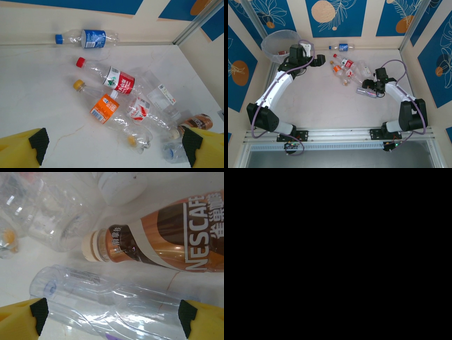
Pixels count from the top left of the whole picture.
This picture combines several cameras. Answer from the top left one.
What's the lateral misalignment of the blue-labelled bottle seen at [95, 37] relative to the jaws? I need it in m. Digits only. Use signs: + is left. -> 0.065
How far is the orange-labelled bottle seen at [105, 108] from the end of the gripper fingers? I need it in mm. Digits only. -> 256
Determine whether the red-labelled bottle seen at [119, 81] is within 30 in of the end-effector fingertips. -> Yes
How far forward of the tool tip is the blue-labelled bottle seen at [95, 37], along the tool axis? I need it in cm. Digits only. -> 43.5
